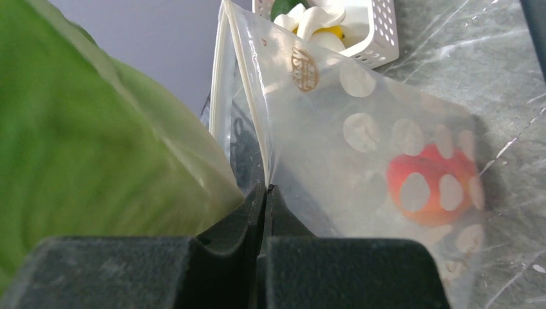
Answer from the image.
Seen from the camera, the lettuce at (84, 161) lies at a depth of 100 millimetres.
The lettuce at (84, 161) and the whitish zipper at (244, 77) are 84 millimetres apart.
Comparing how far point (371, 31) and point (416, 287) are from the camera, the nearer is point (416, 287).
